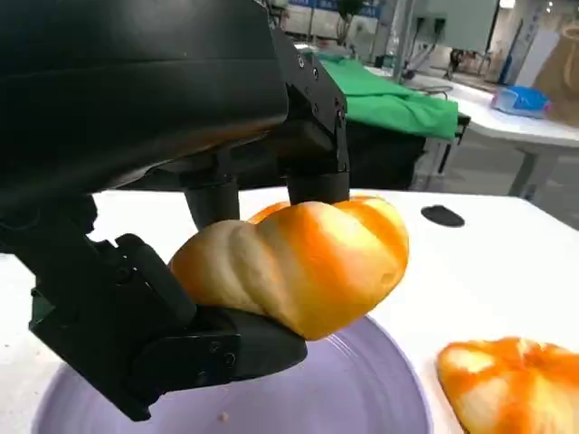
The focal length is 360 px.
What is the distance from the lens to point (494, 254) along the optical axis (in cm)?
41.2

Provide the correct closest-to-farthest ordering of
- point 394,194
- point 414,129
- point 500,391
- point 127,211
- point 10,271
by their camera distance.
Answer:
point 500,391 < point 10,271 < point 127,211 < point 394,194 < point 414,129

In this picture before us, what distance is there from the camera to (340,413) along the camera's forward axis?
0.676ft

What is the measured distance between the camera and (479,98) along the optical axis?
1162 mm

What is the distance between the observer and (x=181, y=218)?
0.401 meters

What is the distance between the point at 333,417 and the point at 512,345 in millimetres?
135

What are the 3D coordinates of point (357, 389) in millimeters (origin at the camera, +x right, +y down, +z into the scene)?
(39, 106, 220)

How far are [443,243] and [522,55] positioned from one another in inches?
211.46

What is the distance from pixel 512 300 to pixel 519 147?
0.629 m

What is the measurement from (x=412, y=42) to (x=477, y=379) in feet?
4.027

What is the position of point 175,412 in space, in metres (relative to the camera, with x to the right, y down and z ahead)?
(-0.065, 0.108, 0.194)

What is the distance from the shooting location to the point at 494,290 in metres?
0.348

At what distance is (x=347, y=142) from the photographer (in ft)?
2.275

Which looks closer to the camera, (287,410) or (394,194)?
(287,410)

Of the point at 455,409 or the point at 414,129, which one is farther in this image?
the point at 414,129

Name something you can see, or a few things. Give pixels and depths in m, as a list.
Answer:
- plate [362,398]: 0.214 m
- green cloth [389,103]: 0.684 m

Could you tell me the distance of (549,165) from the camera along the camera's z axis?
868mm

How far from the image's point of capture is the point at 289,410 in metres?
0.204
